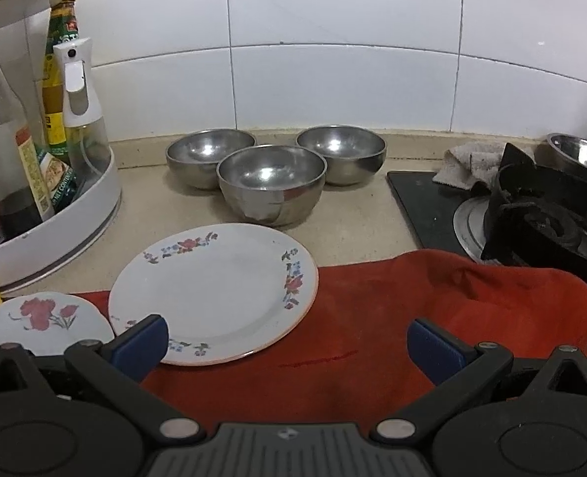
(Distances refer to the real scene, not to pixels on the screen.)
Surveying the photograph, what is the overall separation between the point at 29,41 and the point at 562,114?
90.4cm

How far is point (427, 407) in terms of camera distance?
0.207 ft

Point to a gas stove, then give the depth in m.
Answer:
(555, 227), 0.336 m

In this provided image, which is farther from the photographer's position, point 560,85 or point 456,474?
point 560,85

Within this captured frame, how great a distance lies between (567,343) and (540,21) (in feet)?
1.64

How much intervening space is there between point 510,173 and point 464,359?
367 millimetres

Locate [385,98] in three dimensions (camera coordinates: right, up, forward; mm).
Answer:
(135, 204, 501)

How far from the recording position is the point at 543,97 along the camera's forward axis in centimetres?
48.6

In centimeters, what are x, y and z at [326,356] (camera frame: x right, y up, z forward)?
(2.3, -8.3, 25.0)

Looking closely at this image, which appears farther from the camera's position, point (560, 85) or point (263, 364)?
point (560, 85)

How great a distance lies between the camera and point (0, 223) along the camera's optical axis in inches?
11.18

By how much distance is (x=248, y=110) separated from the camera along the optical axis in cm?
51.0

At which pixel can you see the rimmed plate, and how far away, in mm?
(219, 286), 305 mm

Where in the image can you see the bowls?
(271,180)

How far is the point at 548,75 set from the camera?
1.519 feet

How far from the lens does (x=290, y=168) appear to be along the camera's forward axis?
0.41 meters

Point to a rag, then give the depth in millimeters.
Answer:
(467, 165), 446 millimeters

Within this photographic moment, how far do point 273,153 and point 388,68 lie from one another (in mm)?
223

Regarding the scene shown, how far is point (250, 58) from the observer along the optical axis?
1.523 ft

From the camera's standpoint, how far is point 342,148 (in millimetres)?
481

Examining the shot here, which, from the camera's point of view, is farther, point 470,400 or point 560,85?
point 560,85
